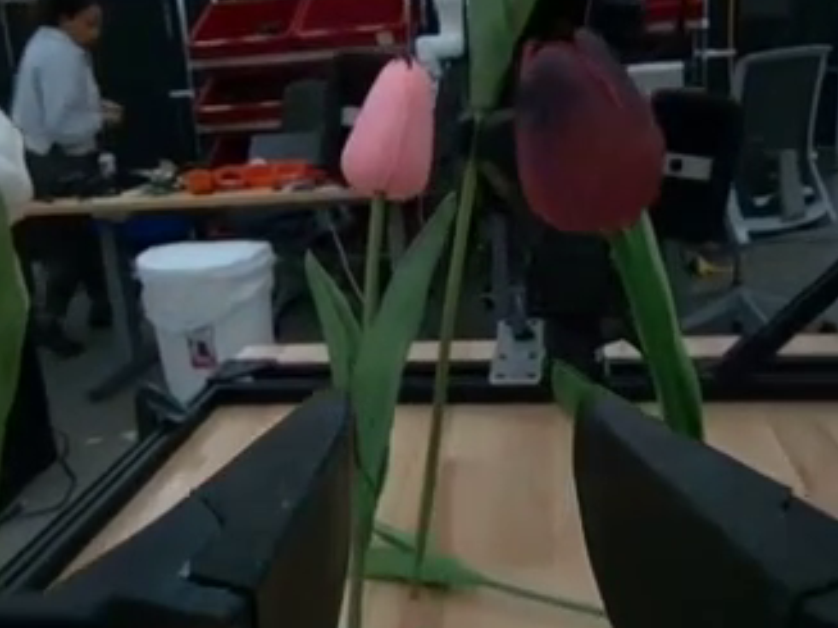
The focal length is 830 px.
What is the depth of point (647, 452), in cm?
8.4
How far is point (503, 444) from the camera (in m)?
0.722
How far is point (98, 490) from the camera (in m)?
0.672
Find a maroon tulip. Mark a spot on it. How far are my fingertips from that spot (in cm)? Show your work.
Where the fingertips would meet: at (476, 434), depth: about 11.0 cm
Maroon tulip: at (585, 134), depth: about 17.9 cm
Ahead = object depth - fingertip depth = 17.9 - 11.0 = 6.9 cm
Right of the fingertips: about 3.0 cm
Down from the fingertips: about -5.2 cm
Distance = sqrt(ahead^2 + right^2 + down^2) = sqrt(6.9^2 + 3.0^2 + (-5.2)^2) = 9.1 cm
